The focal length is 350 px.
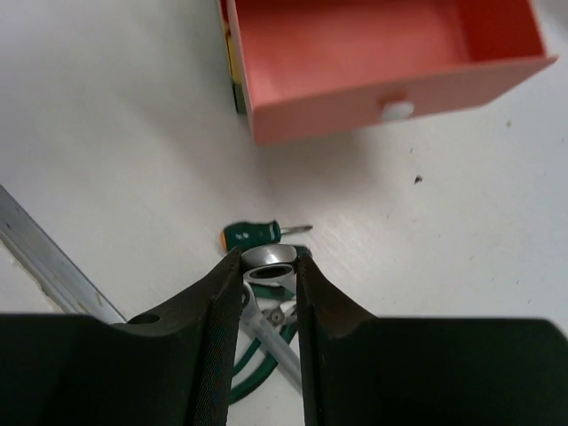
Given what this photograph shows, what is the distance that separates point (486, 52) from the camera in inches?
9.85

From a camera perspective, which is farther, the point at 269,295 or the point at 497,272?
the point at 497,272

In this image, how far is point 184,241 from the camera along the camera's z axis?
0.373m

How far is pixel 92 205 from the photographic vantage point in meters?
0.371

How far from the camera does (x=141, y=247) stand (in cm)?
36.8

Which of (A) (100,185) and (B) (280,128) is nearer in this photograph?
(B) (280,128)

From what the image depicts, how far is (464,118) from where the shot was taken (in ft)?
1.399

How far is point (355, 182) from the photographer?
0.401 meters

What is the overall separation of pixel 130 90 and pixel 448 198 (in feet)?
1.284

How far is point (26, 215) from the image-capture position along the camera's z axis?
36.4cm

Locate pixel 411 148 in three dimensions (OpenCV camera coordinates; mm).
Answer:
(152, -83, 414)

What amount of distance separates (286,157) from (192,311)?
33.1cm

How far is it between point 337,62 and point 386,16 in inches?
2.18

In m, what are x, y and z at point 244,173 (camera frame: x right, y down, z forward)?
(-0.045, -0.050, 0.392)

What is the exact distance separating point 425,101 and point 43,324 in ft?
0.803

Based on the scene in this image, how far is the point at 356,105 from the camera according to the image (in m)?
0.213

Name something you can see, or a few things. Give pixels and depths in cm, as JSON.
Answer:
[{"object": "silver ratchet wrench", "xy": [271, 256], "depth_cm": 13.1}]

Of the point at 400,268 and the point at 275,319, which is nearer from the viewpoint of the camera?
the point at 275,319
